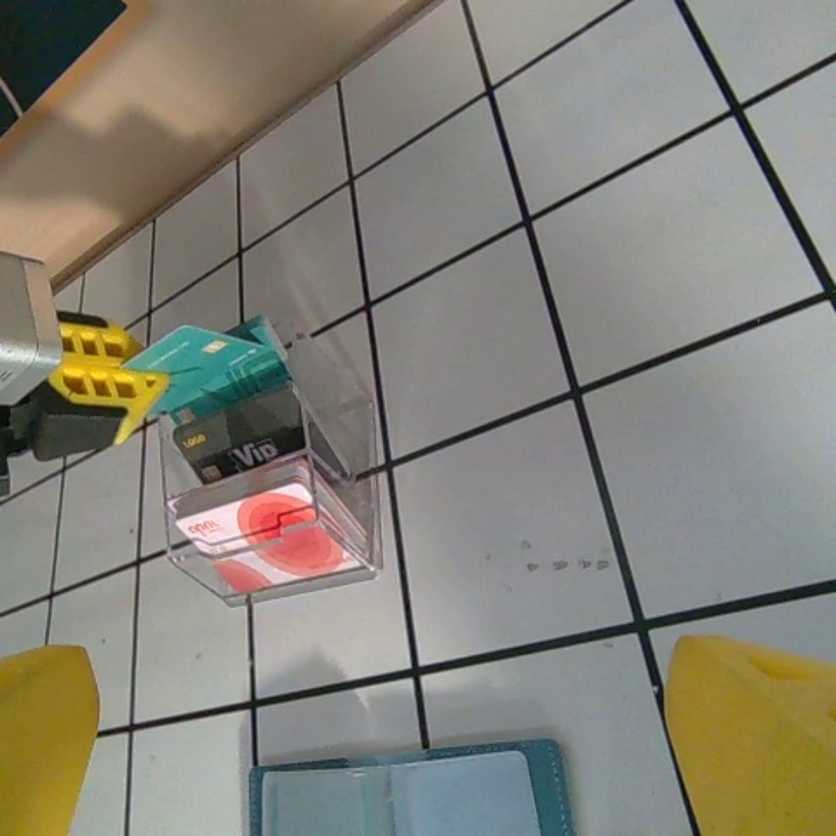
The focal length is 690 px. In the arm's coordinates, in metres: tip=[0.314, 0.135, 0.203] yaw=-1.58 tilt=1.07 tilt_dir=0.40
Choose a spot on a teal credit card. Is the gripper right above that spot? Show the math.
Teal credit card: pixel (215, 361)
Where the gripper would land: (714, 728)
Offset right in the image: about -0.168 m
Offset up in the image: about 0.168 m
Image right, in the arm's axes = (cos(yaw), sin(yaw)) = (cos(-1.58), sin(-1.58)) = (-0.009, -1.000)
Image up, in the arm's axes = (-sin(yaw), cos(yaw)) = (1.000, -0.009)
Move = offset right * image right + offset up * image up = -0.168 * (-0.009, -1.000) + 0.168 * (1.000, -0.009) = (0.170, 0.166) m
Target = tip + move = (0.314, 0.135) + (0.170, 0.166) = (0.484, 0.301) m
Distance to move = sqrt(0.170^2 + 0.166^2) = 0.238 m
Lined up (within 0.02 m)? 0.238 >= 0.02, so no
